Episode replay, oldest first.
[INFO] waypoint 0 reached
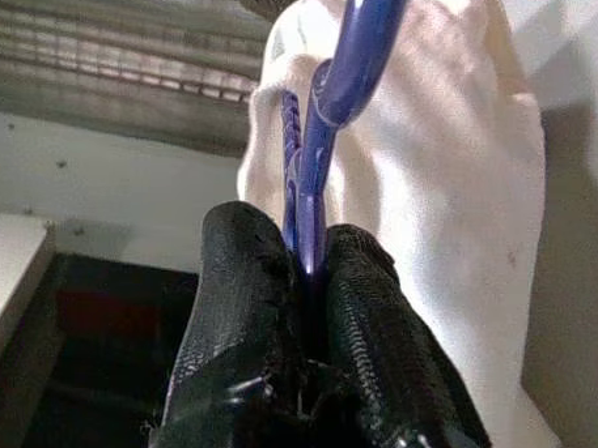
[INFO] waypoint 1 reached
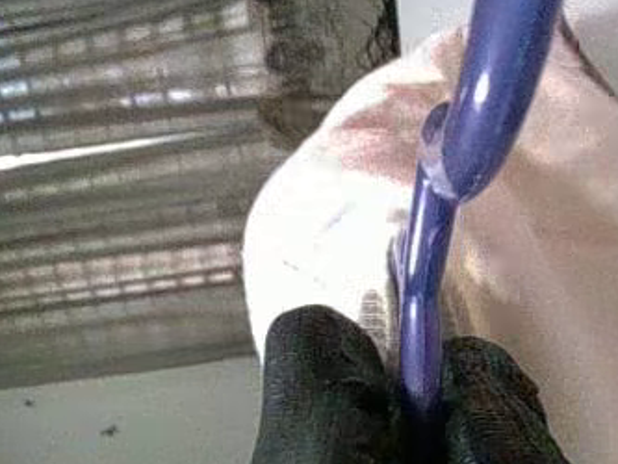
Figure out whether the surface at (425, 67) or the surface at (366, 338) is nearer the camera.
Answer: the surface at (366, 338)
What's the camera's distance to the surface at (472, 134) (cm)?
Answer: roughly 6.6cm
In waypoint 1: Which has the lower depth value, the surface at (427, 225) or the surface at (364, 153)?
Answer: the surface at (427, 225)
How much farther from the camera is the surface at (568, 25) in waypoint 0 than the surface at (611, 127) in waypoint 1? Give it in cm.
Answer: 7.5cm
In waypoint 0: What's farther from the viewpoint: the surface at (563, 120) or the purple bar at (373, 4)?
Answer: the surface at (563, 120)
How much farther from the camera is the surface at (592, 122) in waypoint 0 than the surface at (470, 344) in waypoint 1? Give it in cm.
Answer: 13.7cm
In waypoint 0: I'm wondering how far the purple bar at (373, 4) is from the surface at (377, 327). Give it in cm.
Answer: roughly 3.8cm
